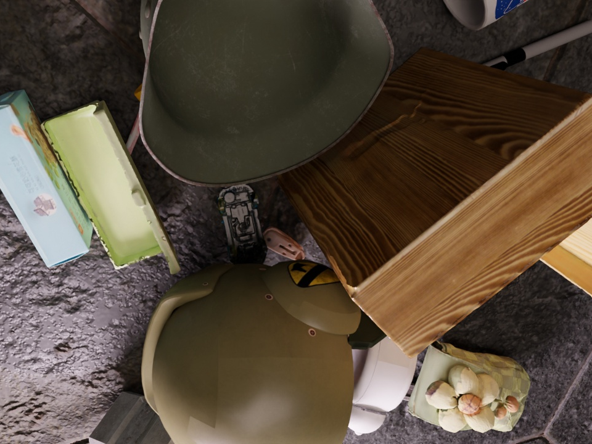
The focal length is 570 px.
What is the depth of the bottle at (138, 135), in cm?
61.4
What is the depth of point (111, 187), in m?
0.555
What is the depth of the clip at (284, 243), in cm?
70.4
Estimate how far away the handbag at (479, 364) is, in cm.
79.1
